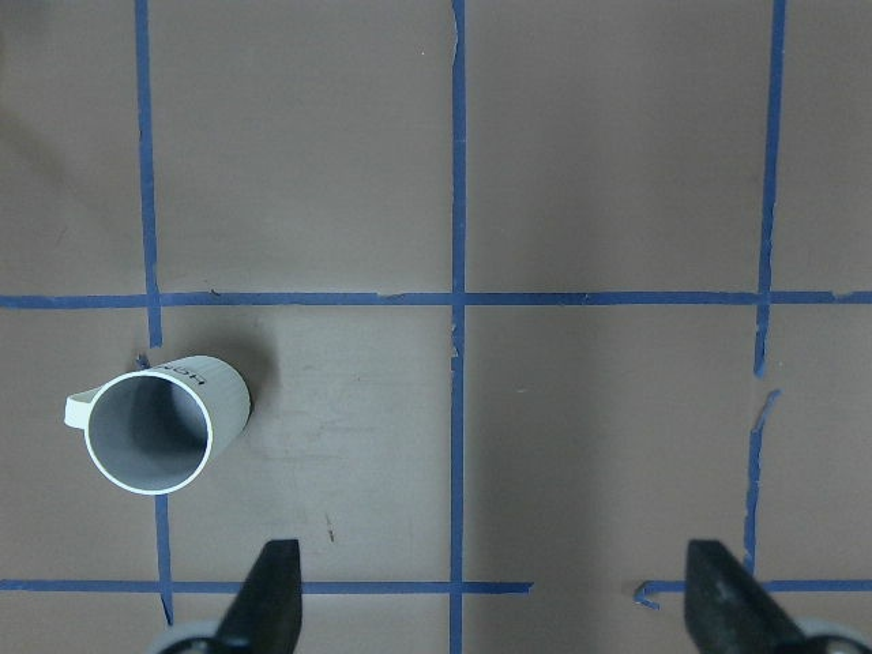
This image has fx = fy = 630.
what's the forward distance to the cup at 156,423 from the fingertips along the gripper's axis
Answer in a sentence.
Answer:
Along the gripper's pointing direction, the cup at 156,423 lies ahead of the fingertips by 332 mm.
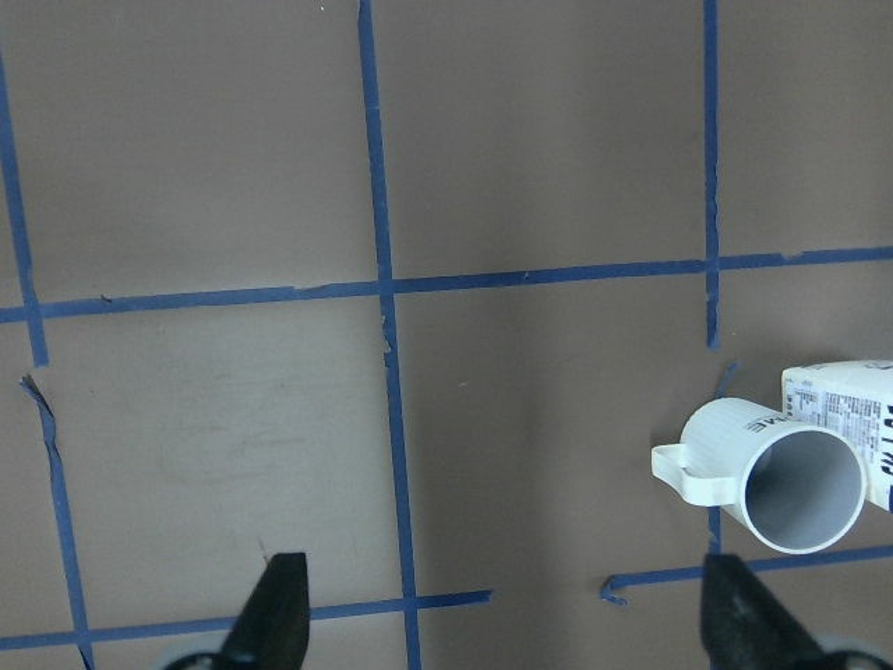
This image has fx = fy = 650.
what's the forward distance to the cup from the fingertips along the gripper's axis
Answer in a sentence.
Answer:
Along the gripper's pointing direction, the cup lies ahead of the fingertips by 301 mm.
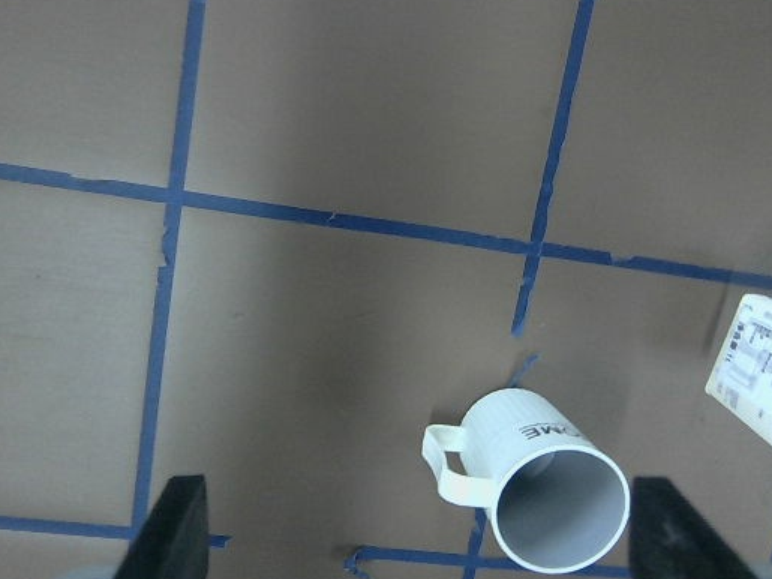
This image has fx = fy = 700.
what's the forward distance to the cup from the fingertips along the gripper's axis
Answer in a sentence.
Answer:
Along the gripper's pointing direction, the cup lies ahead of the fingertips by 290 mm.
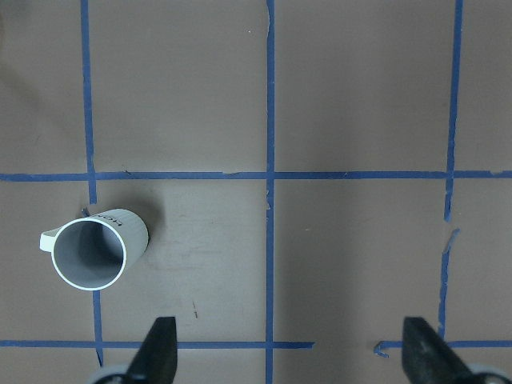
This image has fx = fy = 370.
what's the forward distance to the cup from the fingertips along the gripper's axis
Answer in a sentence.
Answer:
Along the gripper's pointing direction, the cup lies ahead of the fingertips by 337 mm.
